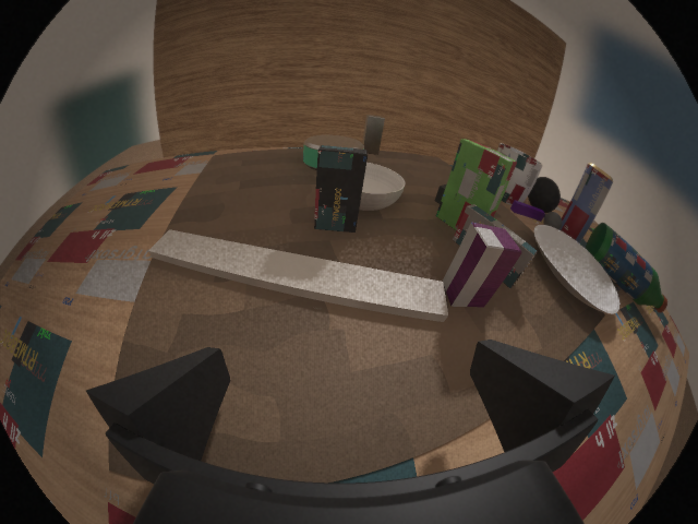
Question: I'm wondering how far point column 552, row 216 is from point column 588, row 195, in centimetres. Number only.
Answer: 7.7

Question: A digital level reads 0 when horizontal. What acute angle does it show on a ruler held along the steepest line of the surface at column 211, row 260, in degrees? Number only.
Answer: 0

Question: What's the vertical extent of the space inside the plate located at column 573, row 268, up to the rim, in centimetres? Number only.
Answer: 1.6

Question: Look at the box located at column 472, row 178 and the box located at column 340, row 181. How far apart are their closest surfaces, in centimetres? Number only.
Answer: 9.5

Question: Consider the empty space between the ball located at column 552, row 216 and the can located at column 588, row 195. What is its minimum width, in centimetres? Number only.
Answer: 1.6

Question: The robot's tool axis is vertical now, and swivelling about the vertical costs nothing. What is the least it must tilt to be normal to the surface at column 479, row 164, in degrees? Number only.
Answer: 90

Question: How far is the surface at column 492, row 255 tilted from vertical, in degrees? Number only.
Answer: 0

